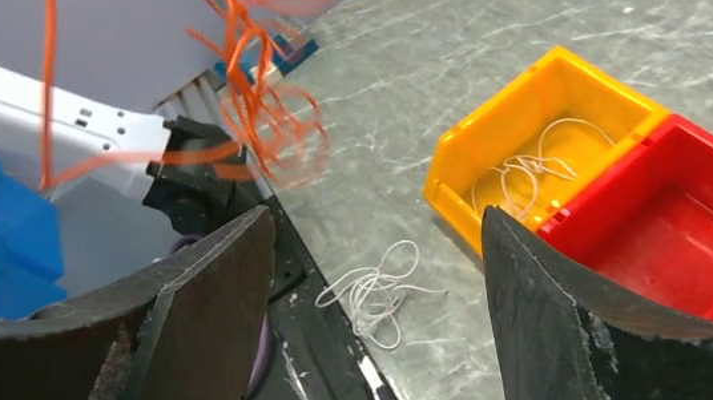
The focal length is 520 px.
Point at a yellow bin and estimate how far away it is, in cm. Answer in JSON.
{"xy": [588, 117], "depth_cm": 49.2}
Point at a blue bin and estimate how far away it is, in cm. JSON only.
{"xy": [11, 259], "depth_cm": 54.4}
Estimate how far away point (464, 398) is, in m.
0.41
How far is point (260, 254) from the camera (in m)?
0.13
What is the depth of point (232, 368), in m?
0.11
